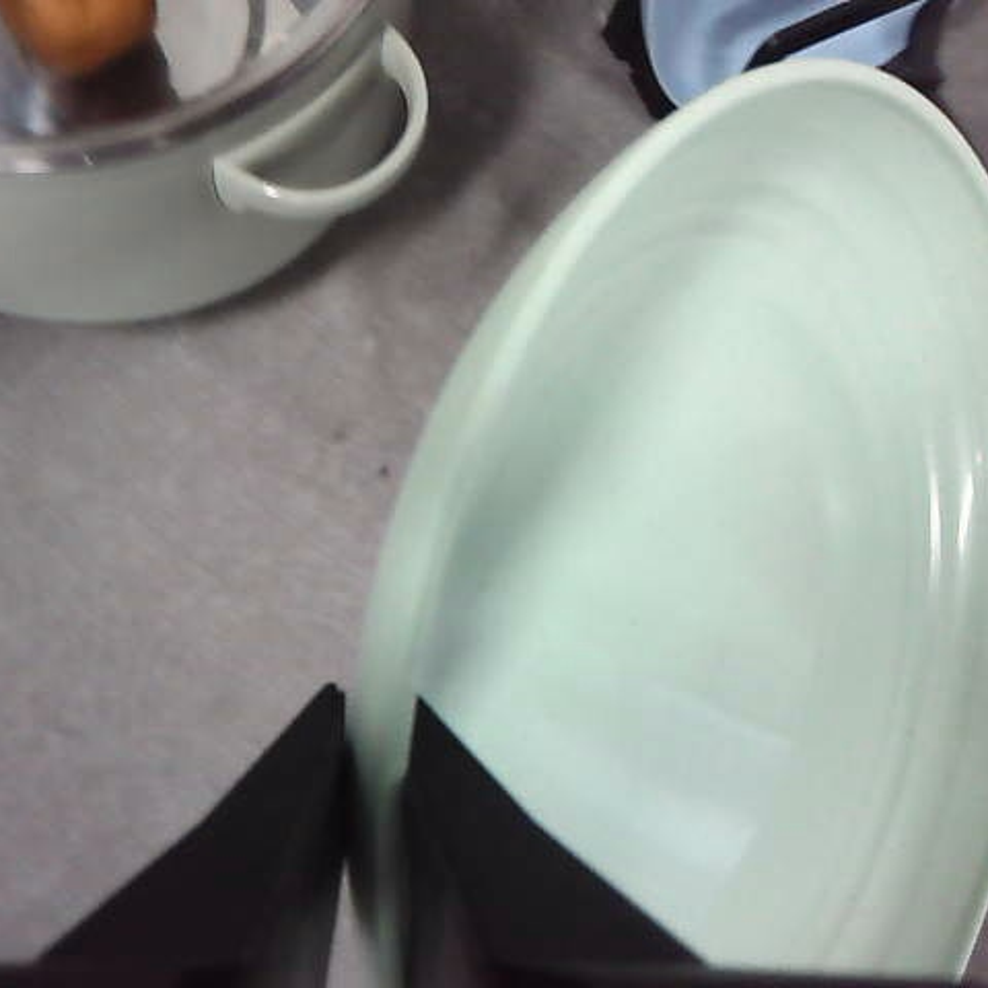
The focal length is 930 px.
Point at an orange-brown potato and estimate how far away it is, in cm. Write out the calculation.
Location: (73, 36)
Edge pixels: (17, 38), (147, 38)
Span in pixels = 147 - 17 = 130 px
Actual span ≈ 4.4 cm
Distance = focal length * actual span / span in pixels = 930 * 4.4 / 130 = 31.5 cm
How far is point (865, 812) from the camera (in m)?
0.200
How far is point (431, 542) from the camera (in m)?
0.108
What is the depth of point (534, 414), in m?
0.145
